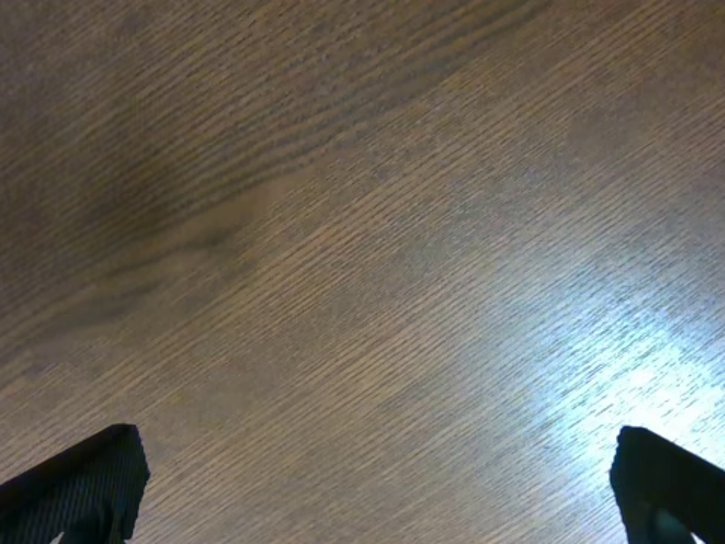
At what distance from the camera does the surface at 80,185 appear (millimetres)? 202 mm.
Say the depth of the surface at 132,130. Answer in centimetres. Maybe 20.1 cm.
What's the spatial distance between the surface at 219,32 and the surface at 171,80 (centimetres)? They're about 2.8 cm apart.
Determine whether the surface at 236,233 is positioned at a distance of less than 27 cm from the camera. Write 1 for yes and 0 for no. 1
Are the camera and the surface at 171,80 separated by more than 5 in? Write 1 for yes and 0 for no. 1
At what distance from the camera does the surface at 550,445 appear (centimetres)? 21.9 cm or so.
